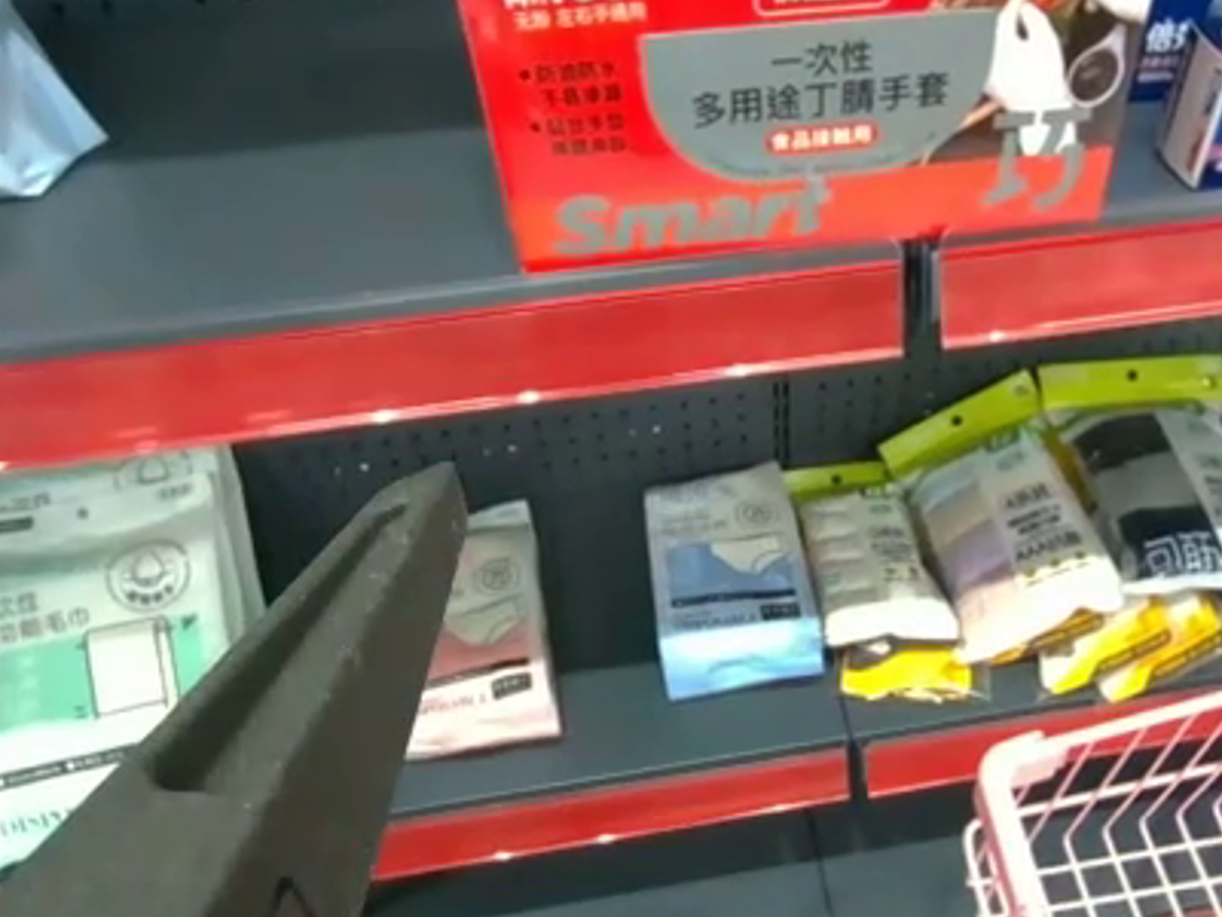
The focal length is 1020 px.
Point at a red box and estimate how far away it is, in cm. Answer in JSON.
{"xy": [725, 117], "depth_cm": 34.7}
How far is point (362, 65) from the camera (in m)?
0.520
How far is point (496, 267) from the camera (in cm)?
38.8
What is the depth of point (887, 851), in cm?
106.3
